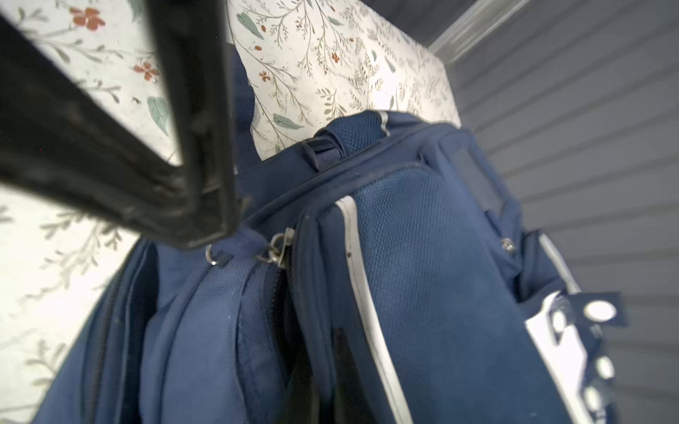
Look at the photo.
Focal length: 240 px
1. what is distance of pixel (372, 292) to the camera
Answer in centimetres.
10.7
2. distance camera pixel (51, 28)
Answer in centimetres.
15.9
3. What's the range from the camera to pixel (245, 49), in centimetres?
24.7
